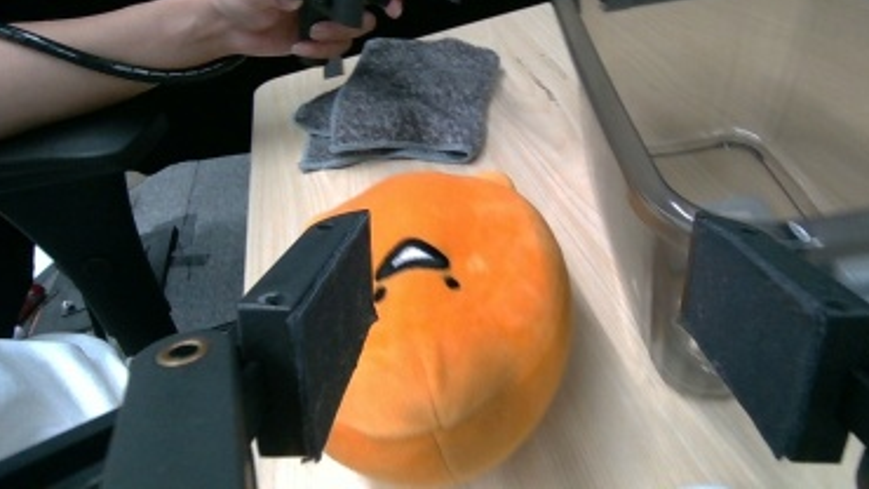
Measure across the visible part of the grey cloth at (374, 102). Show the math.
Actual span ≈ 16.0 cm
Opposite edges: (301, 106), (488, 97)
Span in pixels = √((488 - 301)² + (106 - 97)²) = 187 px
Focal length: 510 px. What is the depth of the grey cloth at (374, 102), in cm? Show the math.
Depth = focal length · actual span / span in pixels = 510 · 16.0 / 187 = 43.6 cm
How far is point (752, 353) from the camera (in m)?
0.08
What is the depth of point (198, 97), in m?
1.30
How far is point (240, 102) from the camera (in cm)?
134.1
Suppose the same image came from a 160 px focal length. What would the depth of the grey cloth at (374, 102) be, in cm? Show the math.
Depth = focal length · actual span / span in pixels = 160 · 16.0 / 187 = 13.7 cm
